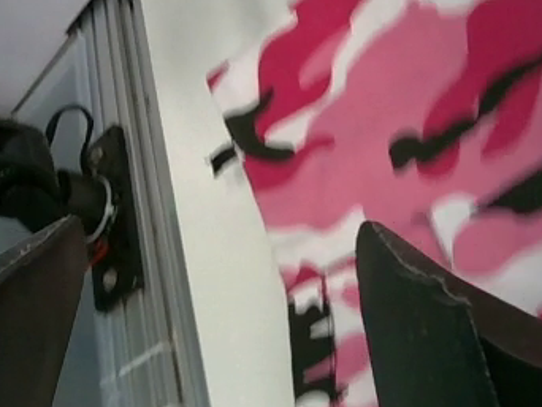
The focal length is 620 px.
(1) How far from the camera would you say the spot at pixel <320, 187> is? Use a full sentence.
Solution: Measured from the camera, the spot at pixel <320, 187> is 0.407 m away.
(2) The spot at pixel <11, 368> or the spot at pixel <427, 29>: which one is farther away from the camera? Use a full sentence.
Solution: Of the pair the spot at pixel <11, 368> and the spot at pixel <427, 29>, the one farther out is the spot at pixel <427, 29>.
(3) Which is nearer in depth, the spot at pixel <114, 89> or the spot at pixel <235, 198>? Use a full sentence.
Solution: Of the spot at pixel <114, 89> and the spot at pixel <235, 198>, the lower depth value goes to the spot at pixel <235, 198>.
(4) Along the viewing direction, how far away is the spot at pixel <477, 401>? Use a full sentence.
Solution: The depth of the spot at pixel <477, 401> is 0.077 m.
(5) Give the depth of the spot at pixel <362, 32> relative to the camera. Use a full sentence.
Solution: The depth at the spot at pixel <362, 32> is 0.423 m.
